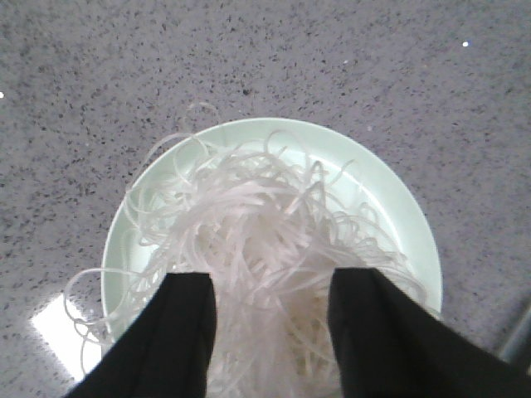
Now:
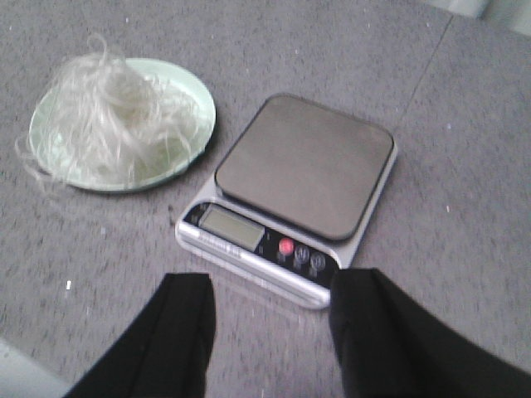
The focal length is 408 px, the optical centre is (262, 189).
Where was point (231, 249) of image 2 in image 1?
out of view
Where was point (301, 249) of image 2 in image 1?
out of view
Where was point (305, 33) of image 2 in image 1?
out of view
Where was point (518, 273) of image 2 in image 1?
out of view
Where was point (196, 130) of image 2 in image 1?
hidden
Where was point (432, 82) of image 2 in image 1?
out of view
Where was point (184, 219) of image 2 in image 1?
out of view
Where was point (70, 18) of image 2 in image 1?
out of view
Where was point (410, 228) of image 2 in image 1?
out of view
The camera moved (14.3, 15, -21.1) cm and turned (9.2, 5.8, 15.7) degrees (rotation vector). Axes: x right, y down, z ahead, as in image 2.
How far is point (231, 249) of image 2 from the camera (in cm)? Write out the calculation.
Match in image 1: out of view, so can't triangulate
Depth by eye ≈ 34.0 cm
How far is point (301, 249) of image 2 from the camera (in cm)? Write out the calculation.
Match in image 1: out of view, so can't triangulate
Depth by eye ≈ 34.2 cm
